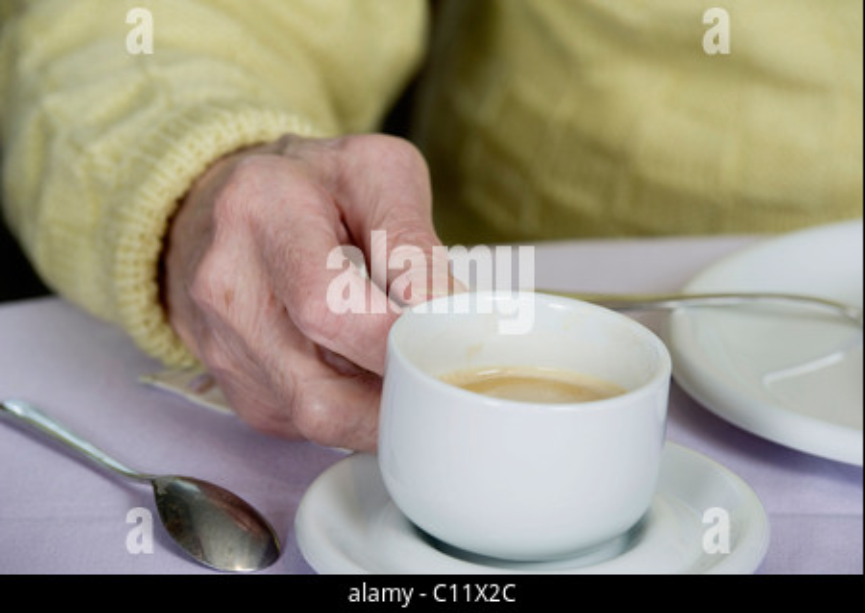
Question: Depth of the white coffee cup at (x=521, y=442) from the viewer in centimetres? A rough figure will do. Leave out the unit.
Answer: 48

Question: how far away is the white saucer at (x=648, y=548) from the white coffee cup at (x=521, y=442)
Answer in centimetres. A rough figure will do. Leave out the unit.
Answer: 6

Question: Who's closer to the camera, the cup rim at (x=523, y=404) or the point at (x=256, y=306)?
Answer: cup rim at (x=523, y=404)

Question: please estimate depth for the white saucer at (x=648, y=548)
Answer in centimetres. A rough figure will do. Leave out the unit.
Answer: 52

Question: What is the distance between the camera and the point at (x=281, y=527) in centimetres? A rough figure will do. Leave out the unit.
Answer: 58

